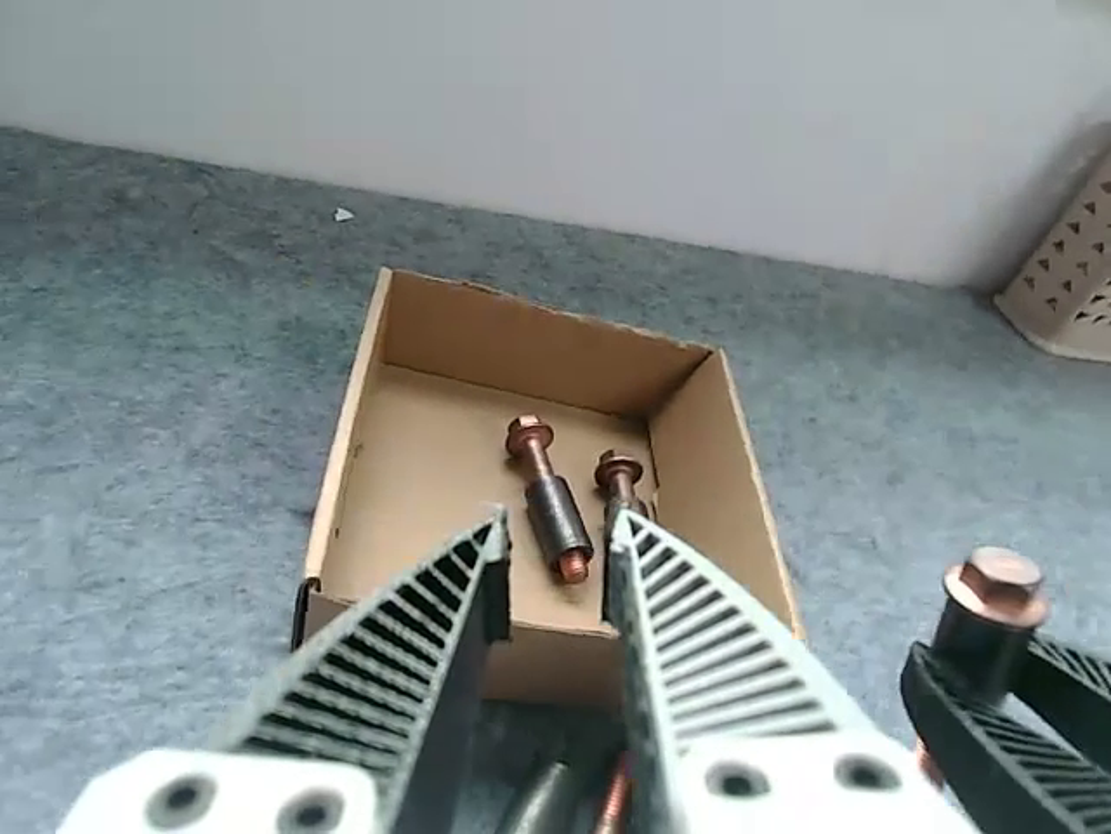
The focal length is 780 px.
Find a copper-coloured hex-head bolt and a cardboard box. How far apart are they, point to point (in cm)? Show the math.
Copper-coloured hex-head bolt: pixel (530, 435), depth ≈ 32.6 cm
Cardboard box: pixel (457, 357), depth ≈ 35.1 cm
Difference in the image plane ≈ 4.8 cm
Depth difference = 35.1 - 32.6 = 2.5 cm
Distance = sqrt(difference in the image plane^2 + depth difference^2) = sqrt(4.8^2 + 2.5^2) = 5.4 cm
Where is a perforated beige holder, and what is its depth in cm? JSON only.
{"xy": [1059, 296], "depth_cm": 57.2}
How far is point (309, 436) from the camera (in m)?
0.314
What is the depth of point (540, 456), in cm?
32.0
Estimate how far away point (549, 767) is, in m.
0.234
